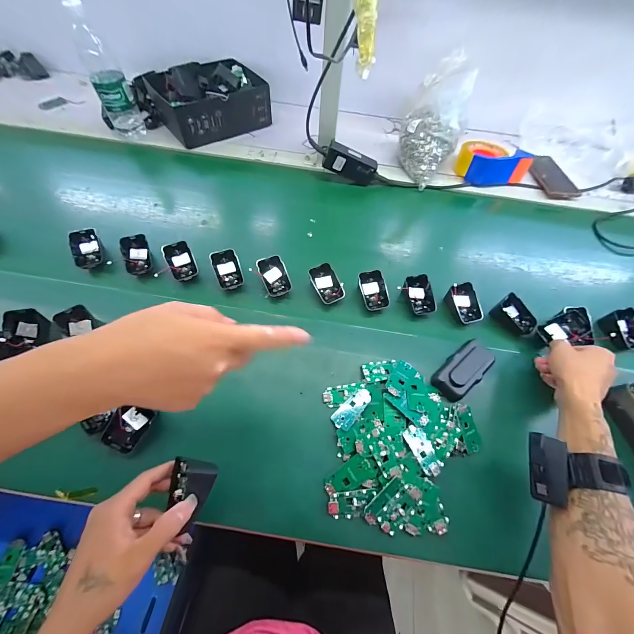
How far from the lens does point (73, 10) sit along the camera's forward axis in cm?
54.3

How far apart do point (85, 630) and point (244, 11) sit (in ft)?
5.261

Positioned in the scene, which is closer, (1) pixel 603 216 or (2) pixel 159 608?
(2) pixel 159 608

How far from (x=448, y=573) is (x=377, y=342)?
909 millimetres

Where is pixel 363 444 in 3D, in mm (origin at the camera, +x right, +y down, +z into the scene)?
(62, 169, 386)

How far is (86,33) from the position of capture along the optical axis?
0.550m

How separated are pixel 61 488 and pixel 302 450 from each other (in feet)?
1.005

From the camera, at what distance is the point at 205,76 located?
718mm

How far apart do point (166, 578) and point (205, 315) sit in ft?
1.709

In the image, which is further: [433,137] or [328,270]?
[433,137]

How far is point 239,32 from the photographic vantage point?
3.589 ft

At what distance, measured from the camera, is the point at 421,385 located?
0.435m

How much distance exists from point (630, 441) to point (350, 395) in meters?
0.414

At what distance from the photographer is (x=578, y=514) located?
30.1 cm

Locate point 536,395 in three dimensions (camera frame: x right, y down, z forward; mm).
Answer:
(345, 123, 457)

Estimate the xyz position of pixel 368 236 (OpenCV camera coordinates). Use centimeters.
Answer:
(15.5, -24.3, 87.8)

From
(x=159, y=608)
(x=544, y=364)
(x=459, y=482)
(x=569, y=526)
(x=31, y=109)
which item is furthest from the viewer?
(x=31, y=109)

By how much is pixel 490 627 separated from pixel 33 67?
6.707ft

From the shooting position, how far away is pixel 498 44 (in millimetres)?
751

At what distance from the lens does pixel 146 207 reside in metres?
0.606

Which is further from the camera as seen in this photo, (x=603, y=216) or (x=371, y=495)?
(x=603, y=216)

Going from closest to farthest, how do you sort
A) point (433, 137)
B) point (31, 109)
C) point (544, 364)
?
point (544, 364), point (433, 137), point (31, 109)

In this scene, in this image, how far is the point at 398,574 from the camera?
89.7 centimetres
